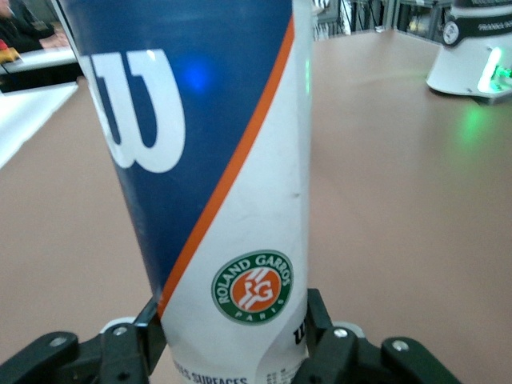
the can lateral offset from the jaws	Left 0.3 centimeters
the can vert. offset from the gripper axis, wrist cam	Up 9.6 centimeters
